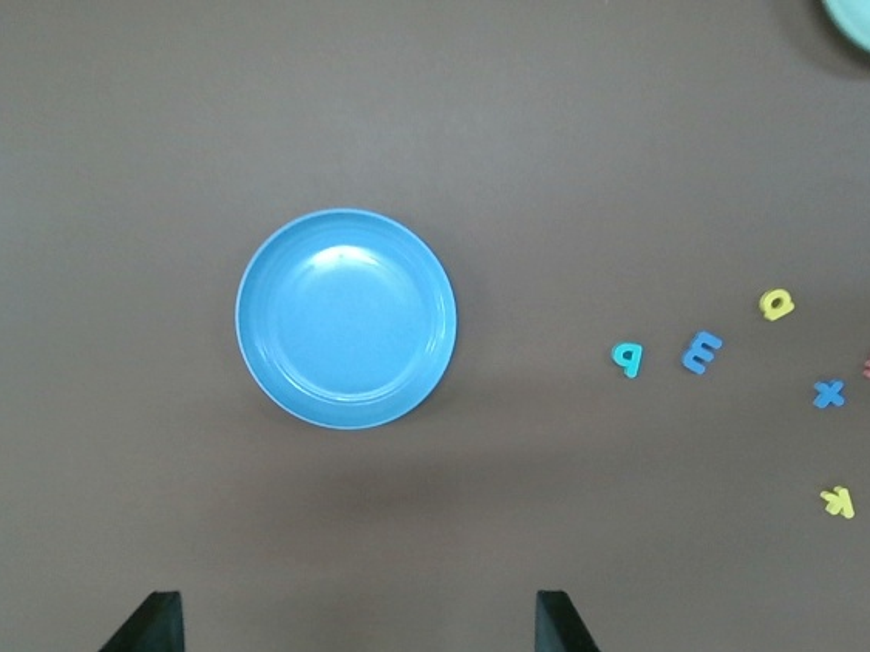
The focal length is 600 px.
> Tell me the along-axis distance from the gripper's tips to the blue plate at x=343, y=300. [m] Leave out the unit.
0.397
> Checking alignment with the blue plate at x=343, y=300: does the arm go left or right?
left
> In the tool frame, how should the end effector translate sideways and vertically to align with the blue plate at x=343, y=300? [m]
left 0.041, up 0.099
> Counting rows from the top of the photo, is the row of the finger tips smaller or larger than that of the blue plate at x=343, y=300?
larger
